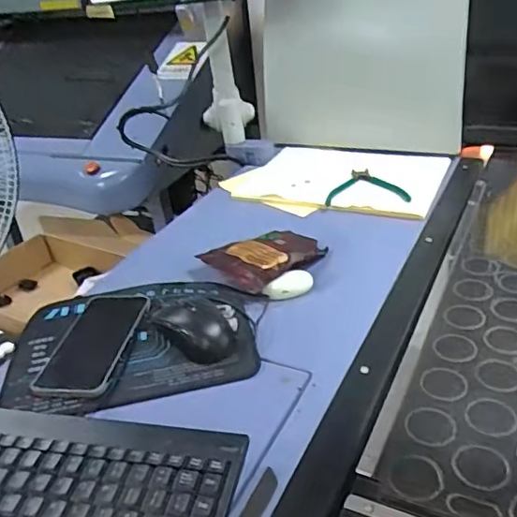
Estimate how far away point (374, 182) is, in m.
0.899
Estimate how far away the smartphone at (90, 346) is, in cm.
60.7
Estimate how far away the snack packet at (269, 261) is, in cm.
76.1
